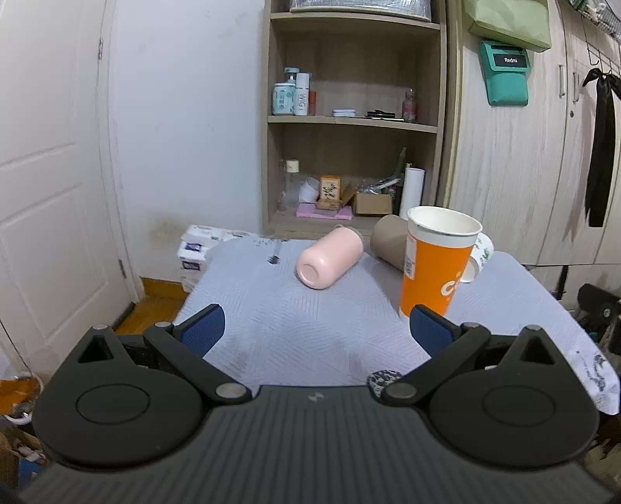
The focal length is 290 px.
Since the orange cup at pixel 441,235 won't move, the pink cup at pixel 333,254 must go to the right in the image to meet it.
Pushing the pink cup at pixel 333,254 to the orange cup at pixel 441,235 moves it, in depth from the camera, closer
